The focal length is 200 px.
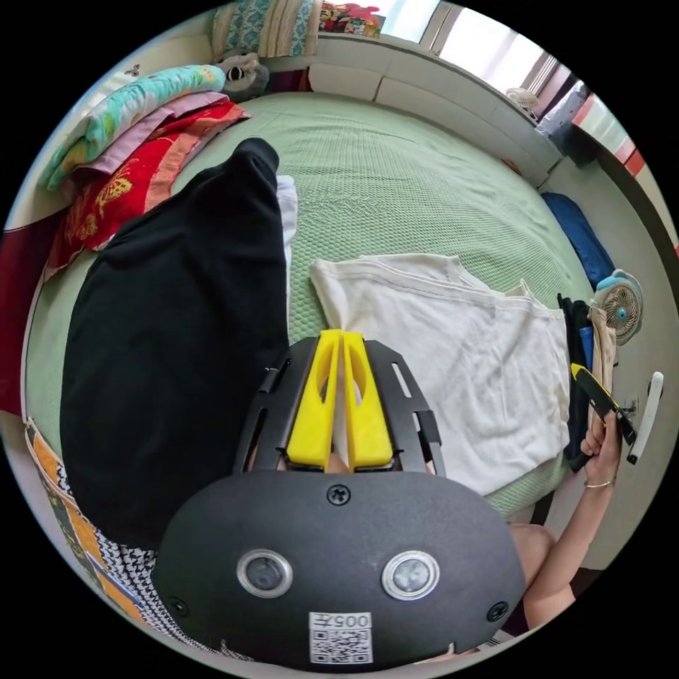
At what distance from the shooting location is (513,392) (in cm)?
22.9

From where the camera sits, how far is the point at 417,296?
0.227 m

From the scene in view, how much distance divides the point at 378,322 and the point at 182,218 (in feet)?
0.753

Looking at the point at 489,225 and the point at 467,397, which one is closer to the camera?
the point at 467,397

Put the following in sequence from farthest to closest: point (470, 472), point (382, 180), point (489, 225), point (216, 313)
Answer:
point (489, 225) → point (382, 180) → point (470, 472) → point (216, 313)

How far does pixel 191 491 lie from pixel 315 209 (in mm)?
352

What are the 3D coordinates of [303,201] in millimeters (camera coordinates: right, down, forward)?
(-58, -208, 245)

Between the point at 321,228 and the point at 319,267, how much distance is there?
72 millimetres

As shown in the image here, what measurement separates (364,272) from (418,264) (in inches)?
3.21

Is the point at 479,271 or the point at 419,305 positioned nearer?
the point at 419,305

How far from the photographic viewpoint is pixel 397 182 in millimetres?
291

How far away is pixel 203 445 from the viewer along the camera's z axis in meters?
0.116

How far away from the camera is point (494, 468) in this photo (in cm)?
19.8

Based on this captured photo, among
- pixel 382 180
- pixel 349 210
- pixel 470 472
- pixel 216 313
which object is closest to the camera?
pixel 216 313

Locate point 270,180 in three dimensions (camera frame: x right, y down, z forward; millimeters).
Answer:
(-59, -131, 123)

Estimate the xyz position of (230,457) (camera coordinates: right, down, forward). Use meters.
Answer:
(-0.084, 0.086, 0.121)

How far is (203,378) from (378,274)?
0.655 ft

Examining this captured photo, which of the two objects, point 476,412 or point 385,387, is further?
point 476,412

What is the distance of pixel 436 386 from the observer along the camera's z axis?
21.0cm

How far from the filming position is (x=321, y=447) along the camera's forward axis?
0.211ft

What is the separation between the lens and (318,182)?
0.856 feet

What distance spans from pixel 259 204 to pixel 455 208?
0.385 m

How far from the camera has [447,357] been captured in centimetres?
22.0
